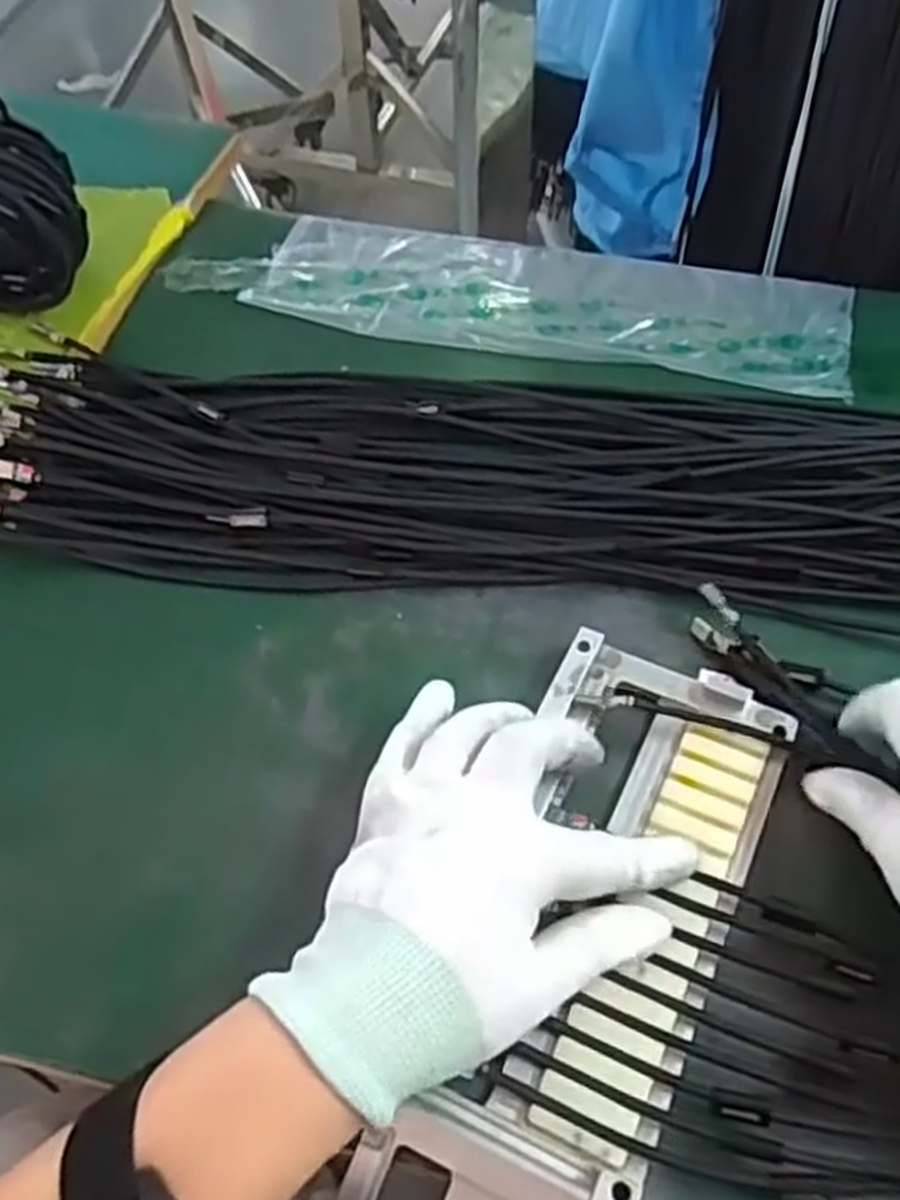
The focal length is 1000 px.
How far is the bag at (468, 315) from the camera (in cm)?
59.2
